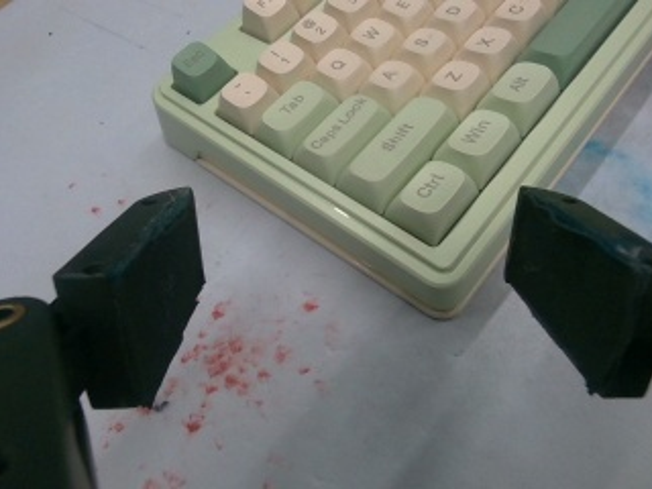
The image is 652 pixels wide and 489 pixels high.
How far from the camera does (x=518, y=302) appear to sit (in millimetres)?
130

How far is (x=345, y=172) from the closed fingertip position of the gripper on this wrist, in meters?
0.031

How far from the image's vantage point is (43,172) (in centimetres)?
21.2

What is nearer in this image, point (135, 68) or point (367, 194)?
point (367, 194)

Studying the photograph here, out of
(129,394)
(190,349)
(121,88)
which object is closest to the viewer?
(129,394)

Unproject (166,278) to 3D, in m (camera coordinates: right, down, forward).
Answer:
(-0.032, 0.007, 0.089)

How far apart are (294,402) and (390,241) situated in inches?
2.17

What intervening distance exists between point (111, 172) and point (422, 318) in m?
0.154

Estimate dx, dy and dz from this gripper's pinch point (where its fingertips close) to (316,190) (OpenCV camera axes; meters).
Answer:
(-0.009, -0.012, 0.030)

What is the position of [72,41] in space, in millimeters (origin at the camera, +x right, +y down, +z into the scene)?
(-155, -124, 271)

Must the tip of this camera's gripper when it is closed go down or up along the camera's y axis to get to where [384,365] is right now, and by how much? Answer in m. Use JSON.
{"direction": "down", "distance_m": 0.040}

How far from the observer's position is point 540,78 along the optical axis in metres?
0.134

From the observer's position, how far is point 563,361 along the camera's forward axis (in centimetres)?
11.9

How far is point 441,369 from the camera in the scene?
12.6 centimetres

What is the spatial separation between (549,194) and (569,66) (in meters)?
0.069

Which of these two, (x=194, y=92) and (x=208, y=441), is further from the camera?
(x=194, y=92)

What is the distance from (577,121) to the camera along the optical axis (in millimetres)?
134

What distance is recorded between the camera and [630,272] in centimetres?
7.1

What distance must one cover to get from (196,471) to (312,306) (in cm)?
5.8

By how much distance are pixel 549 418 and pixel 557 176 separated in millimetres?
76

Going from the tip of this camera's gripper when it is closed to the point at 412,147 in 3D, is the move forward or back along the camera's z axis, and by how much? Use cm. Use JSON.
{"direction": "forward", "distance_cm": 2.3}

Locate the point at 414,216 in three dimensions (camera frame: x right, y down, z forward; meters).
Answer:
(0.024, -0.008, 0.122)

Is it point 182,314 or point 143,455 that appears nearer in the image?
point 182,314

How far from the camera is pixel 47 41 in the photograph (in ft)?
0.911

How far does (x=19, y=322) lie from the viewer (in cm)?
6.9

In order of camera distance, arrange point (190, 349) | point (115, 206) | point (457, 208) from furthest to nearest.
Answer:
1. point (115, 206)
2. point (190, 349)
3. point (457, 208)
